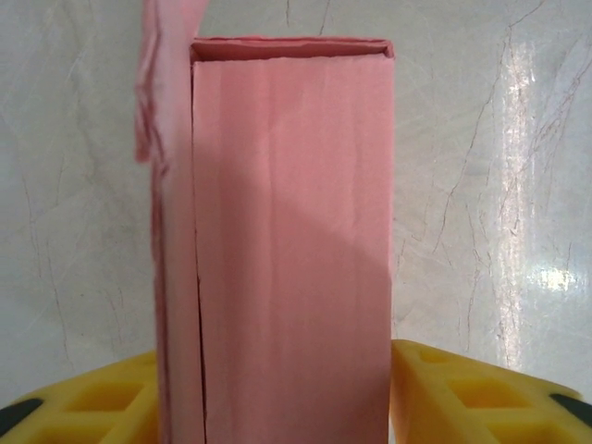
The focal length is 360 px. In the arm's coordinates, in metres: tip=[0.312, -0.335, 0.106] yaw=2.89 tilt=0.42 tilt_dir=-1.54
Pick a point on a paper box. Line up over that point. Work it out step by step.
Paper box: pixel (270, 150)
Where the gripper would land: (293, 360)
Error right in the image ≈ -0.002 m
Error up in the image ≈ 0.050 m
Image right, in the arm's axes = (cos(yaw), sin(yaw)) = (cos(2.89), sin(2.89)) = (-0.969, 0.249)
Image up, in the arm's axes = (-sin(yaw), cos(yaw)) = (-0.249, -0.969)
Move = error right × image right + error up × image up = -0.002 × (-0.969, 0.249) + 0.050 × (-0.249, -0.969) = (-0.011, -0.049) m
Goal = tip + move = (0.312, -0.335) + (-0.011, -0.049) = (0.301, -0.384) m
Distance to move = √((-0.011)² + (-0.049)²) = 0.050 m
Lined up before the move (within 0.02 m)? 0.050 ≥ 0.02, so no
